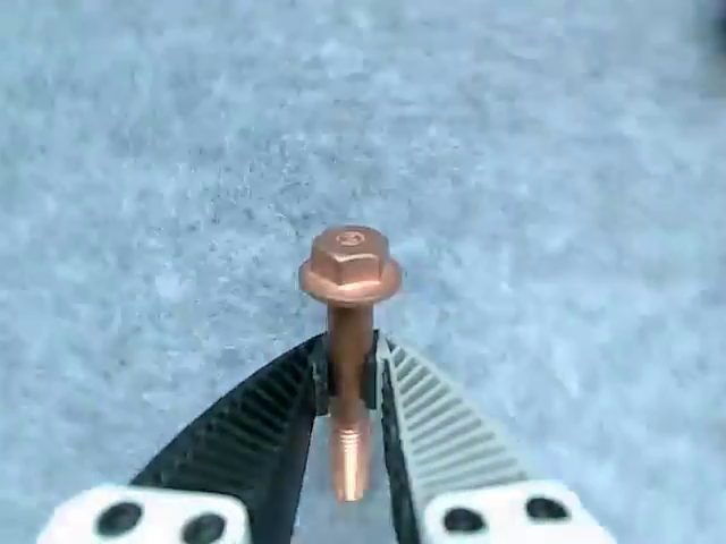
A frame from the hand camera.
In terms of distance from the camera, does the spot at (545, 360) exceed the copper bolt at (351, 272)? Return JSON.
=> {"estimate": true}
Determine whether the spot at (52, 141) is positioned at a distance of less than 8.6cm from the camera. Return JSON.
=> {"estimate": false}
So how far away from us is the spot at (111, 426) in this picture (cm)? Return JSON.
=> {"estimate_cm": 14.9}
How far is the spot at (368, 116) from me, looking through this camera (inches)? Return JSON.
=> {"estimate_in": 4.7}
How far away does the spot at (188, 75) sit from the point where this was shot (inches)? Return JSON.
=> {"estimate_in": 4.8}
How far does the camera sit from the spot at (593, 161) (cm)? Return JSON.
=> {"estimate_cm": 11.7}
